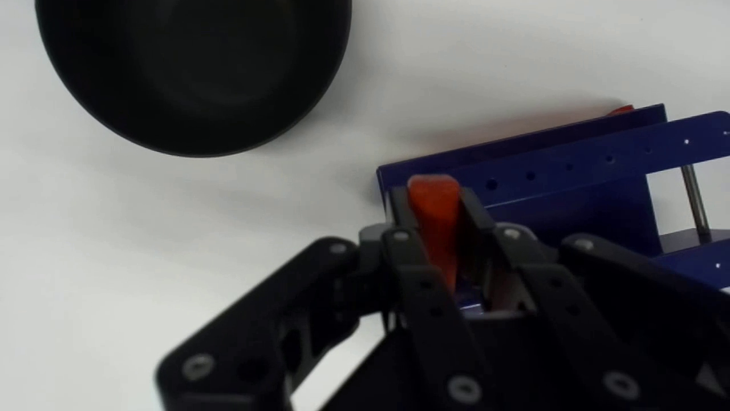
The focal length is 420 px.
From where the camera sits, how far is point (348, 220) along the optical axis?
324 millimetres

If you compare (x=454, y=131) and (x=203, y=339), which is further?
(x=454, y=131)

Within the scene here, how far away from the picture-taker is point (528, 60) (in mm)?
328

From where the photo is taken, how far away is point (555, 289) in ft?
0.31

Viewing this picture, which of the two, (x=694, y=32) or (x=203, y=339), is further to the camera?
(x=694, y=32)

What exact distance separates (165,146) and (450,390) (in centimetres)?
26.5

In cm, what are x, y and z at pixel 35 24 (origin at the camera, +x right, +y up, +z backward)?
(-26.9, 14.8, -33.9)

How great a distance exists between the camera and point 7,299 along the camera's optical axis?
1.069 ft

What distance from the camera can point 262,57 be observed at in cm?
32.4

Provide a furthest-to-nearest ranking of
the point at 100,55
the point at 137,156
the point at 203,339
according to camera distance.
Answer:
1. the point at 137,156
2. the point at 100,55
3. the point at 203,339

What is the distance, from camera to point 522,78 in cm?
32.7

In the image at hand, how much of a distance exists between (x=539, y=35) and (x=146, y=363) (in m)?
0.40

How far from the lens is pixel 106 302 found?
32.4 cm

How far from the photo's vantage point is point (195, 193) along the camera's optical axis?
0.33 meters

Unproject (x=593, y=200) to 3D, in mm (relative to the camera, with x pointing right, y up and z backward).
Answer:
(156, 5, -289)

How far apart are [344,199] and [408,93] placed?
0.10m

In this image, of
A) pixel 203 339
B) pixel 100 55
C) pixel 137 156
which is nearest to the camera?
pixel 203 339

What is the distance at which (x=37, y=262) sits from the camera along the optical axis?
12.86 inches

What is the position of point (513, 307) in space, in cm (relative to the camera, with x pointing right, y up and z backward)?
(3.8, -2.6, -10.7)

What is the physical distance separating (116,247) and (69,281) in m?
0.04

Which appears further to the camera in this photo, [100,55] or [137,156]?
[137,156]

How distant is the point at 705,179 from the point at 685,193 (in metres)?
0.02

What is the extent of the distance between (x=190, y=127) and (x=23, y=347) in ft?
0.71
